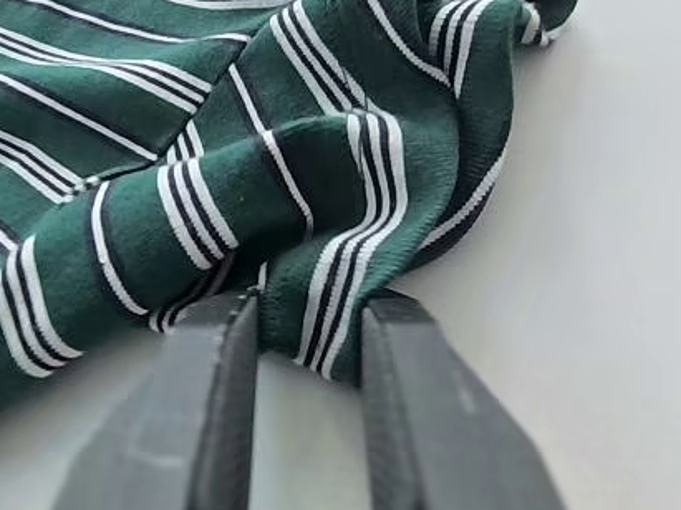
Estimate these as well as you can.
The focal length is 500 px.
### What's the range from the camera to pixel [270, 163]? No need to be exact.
11 centimeters

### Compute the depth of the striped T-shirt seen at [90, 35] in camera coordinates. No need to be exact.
16 centimeters

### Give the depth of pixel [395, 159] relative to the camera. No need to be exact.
11 centimeters

